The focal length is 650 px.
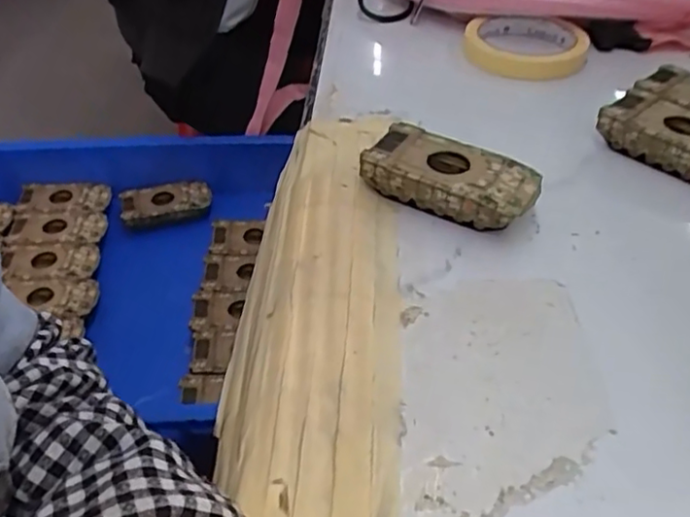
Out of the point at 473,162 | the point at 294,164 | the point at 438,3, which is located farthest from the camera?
the point at 438,3

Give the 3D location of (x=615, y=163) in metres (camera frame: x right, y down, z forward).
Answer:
(0.175, -0.061, 0.418)

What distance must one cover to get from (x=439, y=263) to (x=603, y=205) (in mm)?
114

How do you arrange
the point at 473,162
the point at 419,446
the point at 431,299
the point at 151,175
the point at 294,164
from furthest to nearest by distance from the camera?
1. the point at 151,175
2. the point at 294,164
3. the point at 473,162
4. the point at 431,299
5. the point at 419,446

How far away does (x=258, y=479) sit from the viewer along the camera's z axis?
24.6 cm

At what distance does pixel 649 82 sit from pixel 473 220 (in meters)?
0.191

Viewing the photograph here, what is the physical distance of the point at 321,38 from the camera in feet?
1.877

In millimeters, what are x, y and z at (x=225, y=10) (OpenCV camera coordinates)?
(-170, -356, 927)

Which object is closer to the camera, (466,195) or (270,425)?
(270,425)

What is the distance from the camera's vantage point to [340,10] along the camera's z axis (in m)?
0.624

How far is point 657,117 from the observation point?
0.417 metres

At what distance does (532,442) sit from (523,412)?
0.59 inches

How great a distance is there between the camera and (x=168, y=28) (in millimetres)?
892

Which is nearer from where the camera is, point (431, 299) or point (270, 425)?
point (270, 425)

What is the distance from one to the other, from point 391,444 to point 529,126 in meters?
0.408

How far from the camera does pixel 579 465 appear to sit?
0.256 metres

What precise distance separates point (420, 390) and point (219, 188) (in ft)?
1.751

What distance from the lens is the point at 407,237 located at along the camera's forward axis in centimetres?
36.4

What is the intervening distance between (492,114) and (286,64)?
0.352 metres

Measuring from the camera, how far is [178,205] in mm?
724

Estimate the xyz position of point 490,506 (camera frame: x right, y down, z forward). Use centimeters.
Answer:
(5.4, 9.3, 24.1)

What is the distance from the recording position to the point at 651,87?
0.438 m

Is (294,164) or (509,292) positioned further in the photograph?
(294,164)
